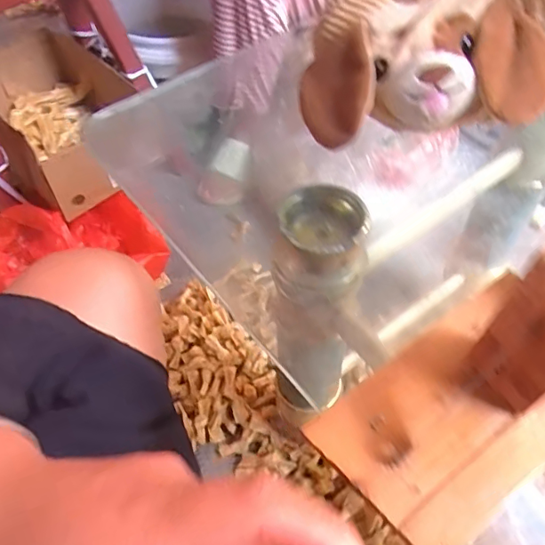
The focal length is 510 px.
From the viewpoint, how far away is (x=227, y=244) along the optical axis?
1012 millimetres

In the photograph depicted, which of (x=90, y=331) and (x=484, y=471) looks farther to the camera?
(x=90, y=331)

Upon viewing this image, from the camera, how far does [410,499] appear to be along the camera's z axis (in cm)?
24.6

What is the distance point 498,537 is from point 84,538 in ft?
1.930

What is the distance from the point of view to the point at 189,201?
971mm

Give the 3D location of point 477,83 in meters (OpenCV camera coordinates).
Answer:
(0.160, -0.147, 0.403)

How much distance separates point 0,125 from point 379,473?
30.11 inches

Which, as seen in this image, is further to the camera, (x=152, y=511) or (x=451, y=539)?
(x=451, y=539)

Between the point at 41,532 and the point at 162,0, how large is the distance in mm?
1122

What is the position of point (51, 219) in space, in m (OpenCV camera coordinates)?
(-0.348, -0.083, 0.806)

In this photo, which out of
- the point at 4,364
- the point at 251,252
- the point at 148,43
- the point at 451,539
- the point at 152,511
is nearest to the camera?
the point at 152,511

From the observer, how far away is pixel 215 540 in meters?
0.154

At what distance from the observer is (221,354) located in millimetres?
769

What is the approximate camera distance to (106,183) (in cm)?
80.2

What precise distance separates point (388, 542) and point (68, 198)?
2.192 feet

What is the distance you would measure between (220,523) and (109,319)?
313mm

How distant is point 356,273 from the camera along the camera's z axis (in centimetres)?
42.4

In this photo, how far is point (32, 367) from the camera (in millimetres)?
378

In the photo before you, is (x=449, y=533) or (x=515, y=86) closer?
(x=449, y=533)

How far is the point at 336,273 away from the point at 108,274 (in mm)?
188

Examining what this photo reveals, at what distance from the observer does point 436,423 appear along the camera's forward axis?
26.6 cm

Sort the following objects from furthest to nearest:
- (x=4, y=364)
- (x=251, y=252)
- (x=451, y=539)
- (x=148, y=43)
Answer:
(x=251, y=252), (x=148, y=43), (x=4, y=364), (x=451, y=539)

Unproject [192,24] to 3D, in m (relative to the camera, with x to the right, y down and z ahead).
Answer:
(-0.176, -0.543, 1.132)
